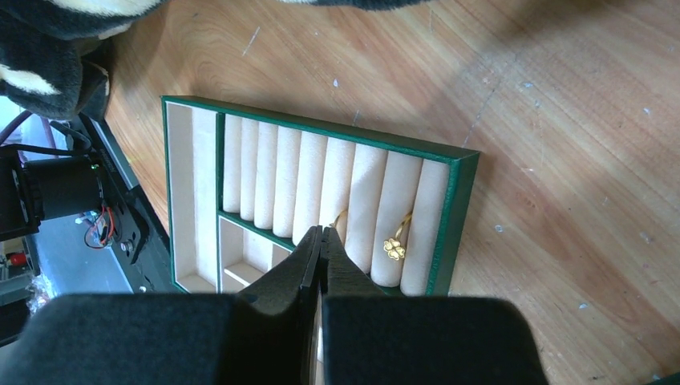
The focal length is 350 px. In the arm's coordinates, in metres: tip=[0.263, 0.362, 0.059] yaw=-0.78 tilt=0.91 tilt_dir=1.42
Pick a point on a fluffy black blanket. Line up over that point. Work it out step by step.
Fluffy black blanket: at (53, 80)
Spot straight below the gripper: (350, 225)
Gap right in the picture: about -0.203 m
Gap up in the picture: about 0.077 m
Picture right, in the arm's axes = (cos(yaw), sin(yaw)) = (cos(-0.78), sin(-0.78)) = (0.711, -0.703)
Picture up, in the arm's axes = (-sin(yaw), cos(yaw)) = (0.703, 0.711)
Move = gap right * picture right + gap up * picture up = -0.203 * (0.711, -0.703) + 0.077 * (0.703, 0.711) = (-0.090, 0.197) m
New position = tip + move = (0.263, 0.362) + (-0.090, 0.197) = (0.173, 0.559) m
Distance to move = sqrt((-0.090)^2 + 0.197^2) = 0.217 m
Lined up before the move (within 0.02 m)? 0.217 >= 0.02, so no
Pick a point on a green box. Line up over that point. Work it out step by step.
Green box: at (461, 158)
Spot straight below the gripper: (350, 225)
Gap right in the picture: about 0.052 m
Gap up in the picture: about 0.034 m
Picture right, in the arm's axes = (cos(yaw), sin(yaw)) = (cos(-0.78), sin(-0.78)) = (0.711, -0.703)
Picture up, in the arm's axes = (-sin(yaw), cos(yaw)) = (0.703, 0.711)
Move = gap right * picture right + gap up * picture up = 0.052 * (0.711, -0.703) + 0.034 * (0.703, 0.711) = (0.061, -0.012) m
New position = tip + move = (0.263, 0.362) + (0.061, -0.012) = (0.324, 0.350) m
Distance to move = sqrt(0.061^2 + (-0.012)^2) = 0.062 m
Lined up before the move (within 0.02 m)? 0.062 >= 0.02, so no
